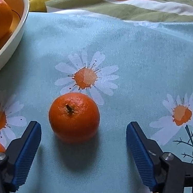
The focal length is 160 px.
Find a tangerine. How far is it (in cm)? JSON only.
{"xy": [74, 117], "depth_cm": 10.5}
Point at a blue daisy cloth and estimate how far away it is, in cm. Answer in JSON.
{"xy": [134, 52], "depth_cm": 16.0}
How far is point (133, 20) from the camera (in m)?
0.448
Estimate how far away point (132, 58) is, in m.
0.157
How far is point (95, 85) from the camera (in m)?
0.146
